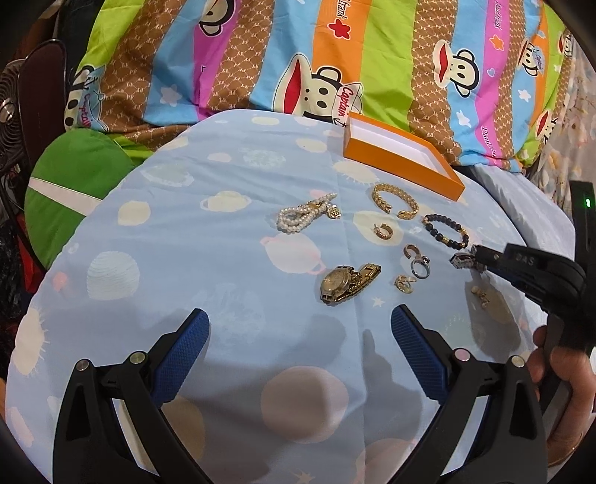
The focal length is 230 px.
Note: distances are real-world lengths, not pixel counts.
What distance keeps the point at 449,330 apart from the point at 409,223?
4.98 inches

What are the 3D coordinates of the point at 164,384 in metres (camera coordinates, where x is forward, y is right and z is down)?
(0.061, -0.048, 0.051)

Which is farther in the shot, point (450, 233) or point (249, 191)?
point (450, 233)

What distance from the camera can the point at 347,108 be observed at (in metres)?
0.479

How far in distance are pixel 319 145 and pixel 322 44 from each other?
331mm

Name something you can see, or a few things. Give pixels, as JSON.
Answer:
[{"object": "small green indicator light", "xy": [587, 202]}]

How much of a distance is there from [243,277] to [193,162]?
168 mm

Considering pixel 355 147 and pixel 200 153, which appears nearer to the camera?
pixel 200 153

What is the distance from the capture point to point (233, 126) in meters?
0.334

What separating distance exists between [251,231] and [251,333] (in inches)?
3.30

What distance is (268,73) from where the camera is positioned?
1.420ft

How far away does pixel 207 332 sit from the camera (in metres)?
0.109

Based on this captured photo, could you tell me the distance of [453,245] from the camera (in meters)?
0.217

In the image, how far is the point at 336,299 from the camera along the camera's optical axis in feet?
0.479

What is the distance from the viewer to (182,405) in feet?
0.284

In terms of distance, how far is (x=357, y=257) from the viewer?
0.183m

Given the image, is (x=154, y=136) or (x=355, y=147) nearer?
(x=355, y=147)

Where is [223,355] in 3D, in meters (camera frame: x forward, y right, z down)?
(0.112, -0.042, 0.064)
